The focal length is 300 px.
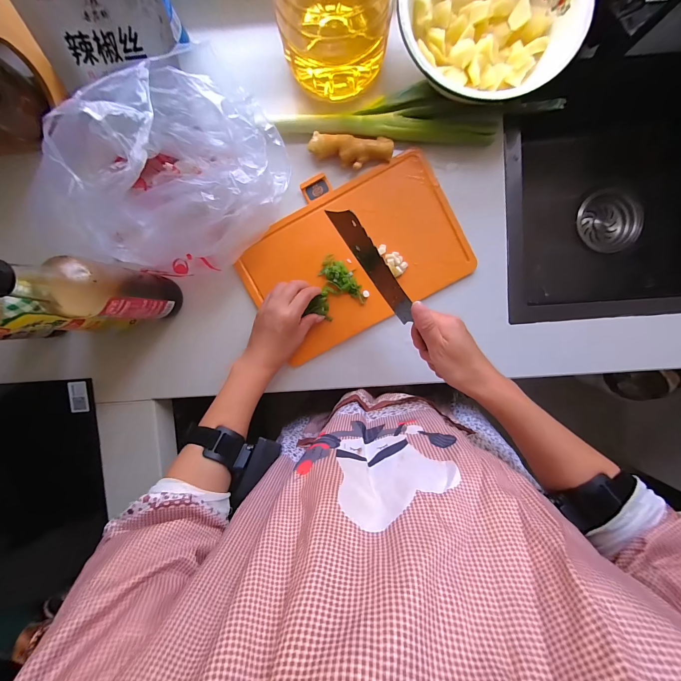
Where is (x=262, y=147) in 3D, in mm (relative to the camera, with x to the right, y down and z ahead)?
(-89, -221, 344)

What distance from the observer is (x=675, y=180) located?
24.85 inches

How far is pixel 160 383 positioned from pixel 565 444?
54.0cm

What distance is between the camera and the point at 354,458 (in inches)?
10.45

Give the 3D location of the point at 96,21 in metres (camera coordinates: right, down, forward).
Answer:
(-0.280, -0.366, 0.346)

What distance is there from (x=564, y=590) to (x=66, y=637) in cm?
27.3

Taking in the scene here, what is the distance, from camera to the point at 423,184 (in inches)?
17.53

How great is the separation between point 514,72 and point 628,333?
434 mm

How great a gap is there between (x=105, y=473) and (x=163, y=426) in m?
0.108

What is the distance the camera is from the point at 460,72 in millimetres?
410

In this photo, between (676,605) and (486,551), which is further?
(676,605)

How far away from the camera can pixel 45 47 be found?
0.368 meters

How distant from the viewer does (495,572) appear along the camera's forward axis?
164 mm

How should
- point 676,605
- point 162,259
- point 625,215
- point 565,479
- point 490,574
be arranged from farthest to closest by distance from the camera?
1. point 625,215
2. point 162,259
3. point 565,479
4. point 676,605
5. point 490,574

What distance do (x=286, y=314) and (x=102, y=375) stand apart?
336mm

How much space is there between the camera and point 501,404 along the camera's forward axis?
12.14 inches

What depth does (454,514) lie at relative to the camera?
0.637 feet

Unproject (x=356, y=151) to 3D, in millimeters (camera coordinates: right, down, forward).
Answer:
(23, -272, 432)

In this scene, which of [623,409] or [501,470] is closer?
[501,470]

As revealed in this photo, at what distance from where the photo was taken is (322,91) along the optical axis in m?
0.440

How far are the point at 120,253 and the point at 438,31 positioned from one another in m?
0.503

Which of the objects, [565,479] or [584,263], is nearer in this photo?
[565,479]

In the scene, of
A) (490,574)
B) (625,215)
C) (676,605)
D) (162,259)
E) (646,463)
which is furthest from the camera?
(646,463)
